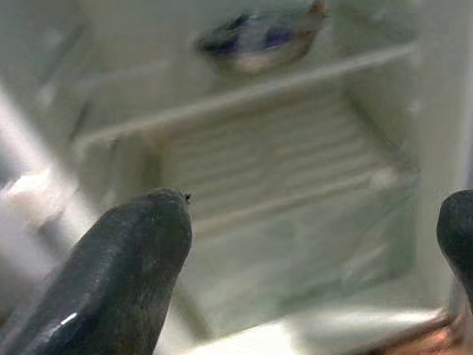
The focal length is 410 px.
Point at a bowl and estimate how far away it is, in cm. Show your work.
Pixel: (262, 36)
Edge pixels: (199, 52), (319, 30)
Apparent size = sqrt((319 - 199)**2 + (52 - 30)**2) = 122 px
Real size ~ 13.3 cm
Distance = focal length * real size / apparent size = 410 * 13.3 / 122 = 44.7 cm
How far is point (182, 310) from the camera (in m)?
0.58
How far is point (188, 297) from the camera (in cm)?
57.0
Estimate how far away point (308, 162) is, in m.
0.56
